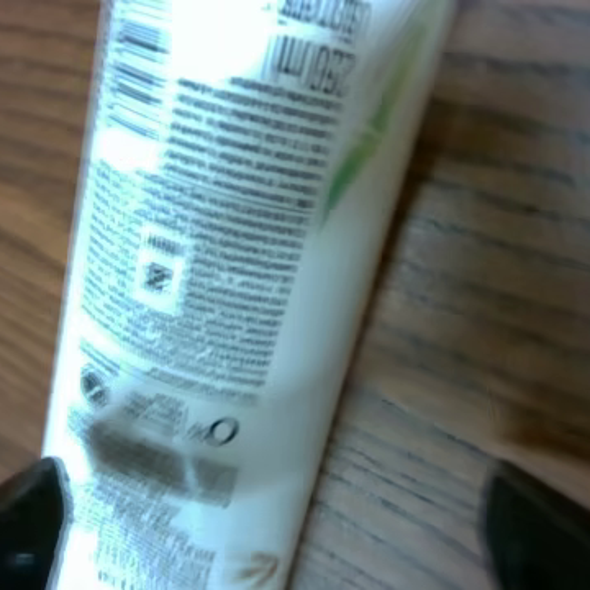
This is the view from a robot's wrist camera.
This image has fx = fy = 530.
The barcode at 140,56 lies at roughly seven centimetres from the camera.
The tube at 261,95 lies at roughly seven centimetres from the camera.
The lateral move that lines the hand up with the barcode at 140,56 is two centimetres left.
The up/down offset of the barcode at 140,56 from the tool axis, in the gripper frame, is seven centimetres up.
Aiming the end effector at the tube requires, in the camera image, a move up.
